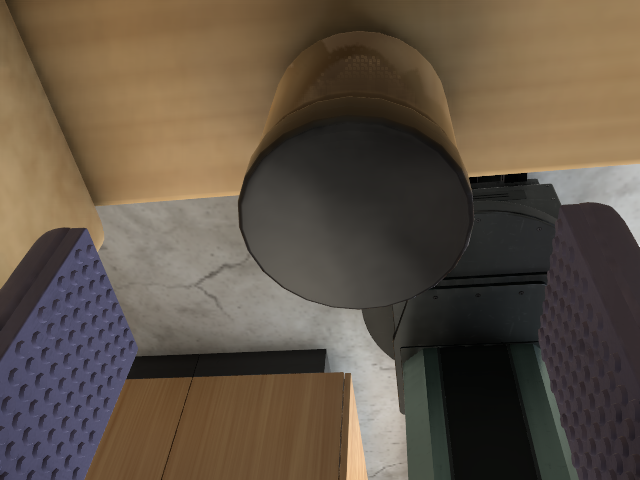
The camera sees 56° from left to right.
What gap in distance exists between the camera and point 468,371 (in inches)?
44.02

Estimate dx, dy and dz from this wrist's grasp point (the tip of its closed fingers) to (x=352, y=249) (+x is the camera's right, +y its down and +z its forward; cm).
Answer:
(0.8, -0.8, 1.9)

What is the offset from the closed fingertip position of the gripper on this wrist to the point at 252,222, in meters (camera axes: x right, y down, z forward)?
(-0.017, -0.014, 0.016)

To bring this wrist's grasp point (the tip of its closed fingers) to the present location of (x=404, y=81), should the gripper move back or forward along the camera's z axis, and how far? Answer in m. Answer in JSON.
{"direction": "forward", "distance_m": 0.021}

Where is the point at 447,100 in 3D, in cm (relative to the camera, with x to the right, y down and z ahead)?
(4.1, -4.4, 19.0)

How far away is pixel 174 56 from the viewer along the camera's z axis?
0.616 feet

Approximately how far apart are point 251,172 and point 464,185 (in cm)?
4.9

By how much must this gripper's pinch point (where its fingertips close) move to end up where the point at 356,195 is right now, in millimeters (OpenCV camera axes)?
(8, -20, 9)

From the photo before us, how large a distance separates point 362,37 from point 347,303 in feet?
0.25

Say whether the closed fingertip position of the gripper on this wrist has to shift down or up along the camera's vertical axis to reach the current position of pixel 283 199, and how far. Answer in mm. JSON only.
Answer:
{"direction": "up", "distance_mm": 20}

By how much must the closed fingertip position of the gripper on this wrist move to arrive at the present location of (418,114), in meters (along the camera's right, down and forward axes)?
(0.022, -0.039, 0.007)

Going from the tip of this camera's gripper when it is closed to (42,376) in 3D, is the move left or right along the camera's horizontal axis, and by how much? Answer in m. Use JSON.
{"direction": "left", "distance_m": 0.050}

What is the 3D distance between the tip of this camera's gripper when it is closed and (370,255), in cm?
2.4

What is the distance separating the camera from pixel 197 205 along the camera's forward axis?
4.362 ft

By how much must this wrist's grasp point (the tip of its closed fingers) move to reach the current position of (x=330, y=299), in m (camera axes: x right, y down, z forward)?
(0.002, 0.006, 0.030)

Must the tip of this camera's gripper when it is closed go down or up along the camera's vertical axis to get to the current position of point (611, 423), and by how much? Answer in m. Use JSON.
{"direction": "down", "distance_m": 0.018}

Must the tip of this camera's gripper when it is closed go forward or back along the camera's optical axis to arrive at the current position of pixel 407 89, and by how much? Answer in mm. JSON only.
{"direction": "forward", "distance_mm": 18}

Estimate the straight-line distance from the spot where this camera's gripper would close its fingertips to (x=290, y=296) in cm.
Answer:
135.4

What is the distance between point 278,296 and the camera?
1.48m

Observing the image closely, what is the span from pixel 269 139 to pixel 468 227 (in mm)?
52
